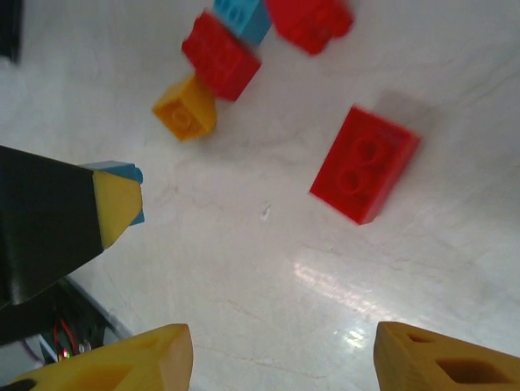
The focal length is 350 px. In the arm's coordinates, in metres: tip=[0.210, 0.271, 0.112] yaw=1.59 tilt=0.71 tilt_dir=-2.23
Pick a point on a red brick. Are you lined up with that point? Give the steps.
Red brick: pixel (364, 162)
Spot straight below the gripper: (392, 273)
Error right in the image ≈ -0.007 m
Error up in the image ≈ 0.055 m
Image right, in the arm's axes = (cos(yaw), sin(yaw)) = (cos(1.59), sin(1.59)) = (-0.019, 1.000)
Image up, in the arm's axes = (-sin(yaw), cos(yaw)) = (-1.000, -0.019)
Move = error right * image right + error up * image up = -0.007 * (-0.019, 1.000) + 0.055 * (-1.000, -0.019) = (-0.055, -0.008) m
Target = tip + move = (0.210, 0.271) + (-0.055, -0.008) = (0.155, 0.263) m
Distance to move = sqrt((-0.055)^2 + (-0.008)^2) = 0.056 m
Lined up (within 0.02 m)? 0.056 >= 0.02, so no
